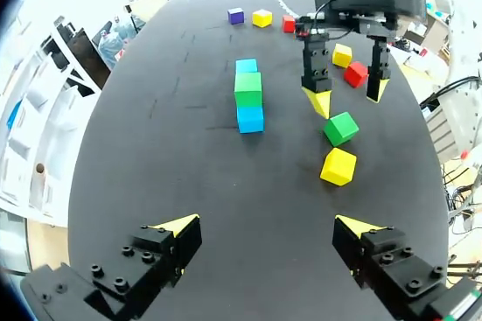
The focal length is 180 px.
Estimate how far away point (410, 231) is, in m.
0.18
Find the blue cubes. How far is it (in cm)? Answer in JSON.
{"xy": [250, 120], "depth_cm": 21.3}
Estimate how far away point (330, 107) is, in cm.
25.6
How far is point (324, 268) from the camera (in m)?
0.17
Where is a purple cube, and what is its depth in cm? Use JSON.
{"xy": [236, 15], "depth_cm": 32.4}
